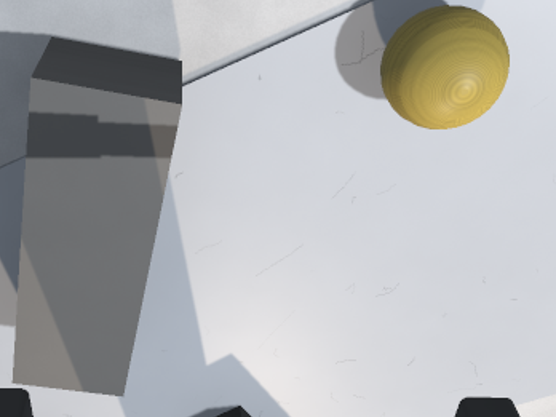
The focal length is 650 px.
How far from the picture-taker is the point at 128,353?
27.2 cm

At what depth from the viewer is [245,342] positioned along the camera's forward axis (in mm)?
333

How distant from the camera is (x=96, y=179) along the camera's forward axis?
0.740ft

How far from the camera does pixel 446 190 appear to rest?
298 mm

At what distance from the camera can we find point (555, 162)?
29.7cm

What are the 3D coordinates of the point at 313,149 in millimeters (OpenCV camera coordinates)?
(14, -25, 278)

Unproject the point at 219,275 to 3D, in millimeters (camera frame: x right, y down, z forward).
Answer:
(-28, 32, 308)

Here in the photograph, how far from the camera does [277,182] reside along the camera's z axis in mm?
284

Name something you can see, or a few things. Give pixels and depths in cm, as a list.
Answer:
- block [91,210]: 23.2 cm
- ball [444,67]: 22.2 cm

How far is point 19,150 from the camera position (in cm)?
26.3

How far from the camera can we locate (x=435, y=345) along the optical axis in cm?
35.0
